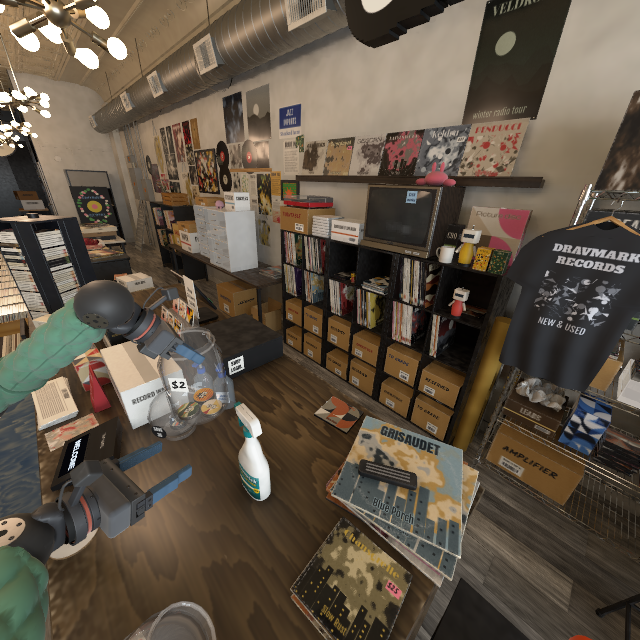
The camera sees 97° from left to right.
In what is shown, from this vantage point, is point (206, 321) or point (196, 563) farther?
point (206, 321)

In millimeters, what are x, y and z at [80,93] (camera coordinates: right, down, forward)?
(-5831, -5514, 6788)

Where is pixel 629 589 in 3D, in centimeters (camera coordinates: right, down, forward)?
(155.1, 135.0, 139.7)

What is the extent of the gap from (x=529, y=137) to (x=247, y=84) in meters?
3.035

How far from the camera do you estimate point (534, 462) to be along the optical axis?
1.655 meters

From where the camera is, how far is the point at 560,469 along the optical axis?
156.5 centimetres

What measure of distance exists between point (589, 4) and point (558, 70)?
237 mm

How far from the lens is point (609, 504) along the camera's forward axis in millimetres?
1777

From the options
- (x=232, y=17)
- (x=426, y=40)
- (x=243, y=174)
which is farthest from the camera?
(x=243, y=174)

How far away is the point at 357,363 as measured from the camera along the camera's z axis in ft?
8.580

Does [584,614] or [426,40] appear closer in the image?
[584,614]

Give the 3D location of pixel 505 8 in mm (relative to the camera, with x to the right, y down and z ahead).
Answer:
(1009, -1694, 1516)

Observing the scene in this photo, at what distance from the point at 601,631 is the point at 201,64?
16.344 feet

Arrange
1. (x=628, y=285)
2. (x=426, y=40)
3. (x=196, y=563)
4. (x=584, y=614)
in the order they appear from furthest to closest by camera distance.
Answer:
(x=426, y=40) > (x=584, y=614) > (x=628, y=285) > (x=196, y=563)

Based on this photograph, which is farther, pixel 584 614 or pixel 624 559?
pixel 624 559

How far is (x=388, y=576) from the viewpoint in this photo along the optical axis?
0.603m

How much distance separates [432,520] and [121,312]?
2.712 ft

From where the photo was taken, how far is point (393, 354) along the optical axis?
7.455ft

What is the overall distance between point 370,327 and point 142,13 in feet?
16.907

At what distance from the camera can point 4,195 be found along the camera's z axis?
10.509m

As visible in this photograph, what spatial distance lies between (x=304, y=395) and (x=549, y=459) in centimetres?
152.8

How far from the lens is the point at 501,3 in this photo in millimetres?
1522

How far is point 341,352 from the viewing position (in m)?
2.923
